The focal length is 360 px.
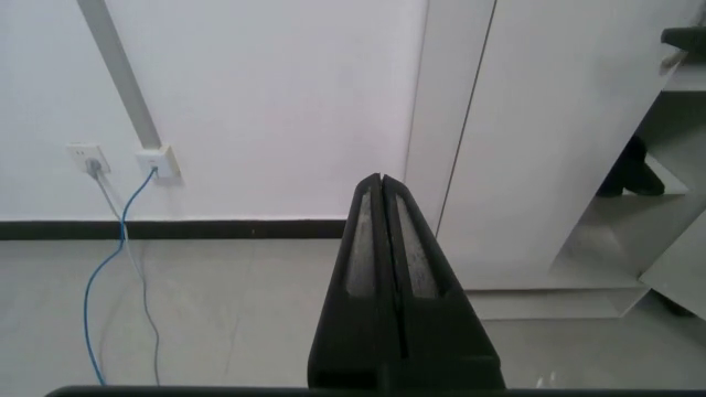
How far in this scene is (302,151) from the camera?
2.315 feet

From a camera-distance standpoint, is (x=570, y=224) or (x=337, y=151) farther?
(x=337, y=151)

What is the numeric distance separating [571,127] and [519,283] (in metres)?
0.327

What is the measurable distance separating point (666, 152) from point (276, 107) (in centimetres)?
66.6

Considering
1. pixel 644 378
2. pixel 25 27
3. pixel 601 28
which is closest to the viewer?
pixel 601 28

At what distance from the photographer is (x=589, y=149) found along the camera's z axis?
450 millimetres

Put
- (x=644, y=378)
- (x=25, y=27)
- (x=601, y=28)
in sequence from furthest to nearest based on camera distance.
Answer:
(x=644, y=378)
(x=25, y=27)
(x=601, y=28)

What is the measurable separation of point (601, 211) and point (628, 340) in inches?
10.38

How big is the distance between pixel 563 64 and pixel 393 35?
0.280m

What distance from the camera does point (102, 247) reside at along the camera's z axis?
0.813 meters

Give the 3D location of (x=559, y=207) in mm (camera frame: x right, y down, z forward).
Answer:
(300, 5, 518)

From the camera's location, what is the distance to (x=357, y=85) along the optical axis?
0.623m

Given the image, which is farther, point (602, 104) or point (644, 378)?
point (644, 378)

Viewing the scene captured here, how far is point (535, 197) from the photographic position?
501 mm

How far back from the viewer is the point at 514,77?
1.245 feet

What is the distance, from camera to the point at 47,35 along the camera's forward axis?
552mm

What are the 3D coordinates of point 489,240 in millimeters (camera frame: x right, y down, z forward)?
(213, 56, 560)

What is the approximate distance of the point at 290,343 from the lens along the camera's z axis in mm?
691

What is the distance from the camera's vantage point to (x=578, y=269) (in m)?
0.680

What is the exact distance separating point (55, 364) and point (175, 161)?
42.4cm

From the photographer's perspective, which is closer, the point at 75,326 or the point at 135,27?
the point at 135,27

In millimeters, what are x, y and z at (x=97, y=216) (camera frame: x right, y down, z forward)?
(-556, 26, 791)

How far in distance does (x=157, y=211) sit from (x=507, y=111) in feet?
2.367
